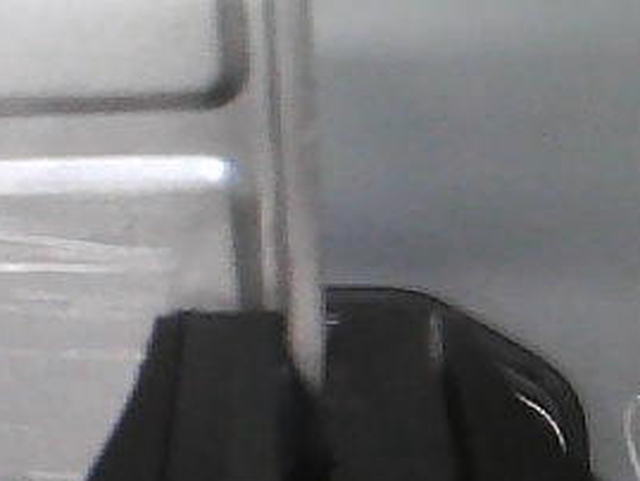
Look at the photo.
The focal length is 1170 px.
Input: Range to point (167, 301)? In millimetres, please. Tell me briefly.
Output: 141 millimetres.
Input: Based on this photo, what's the distance between point (27, 282) and point (63, 72)? In millimetres, please. Tell me briefly.
Output: About 31 millimetres apart.
Input: Can you measure point (29, 25) to point (110, 229)? In millimetres, please. Tell me briefly.
Output: Roughly 26 millimetres.
Input: please estimate depth for point (63, 72)
In millimetres, please. Answer in a sentence.
Output: That's 137 millimetres.
Input: Estimate how far from the lens point (39, 353) is. In millimetres, please. Tell me briefly.
Output: About 154 millimetres.
Input: I'd like the distance from the camera to point (29, 25). In millimetres, please. Answer in a sentence.
Output: It's 135 millimetres away.
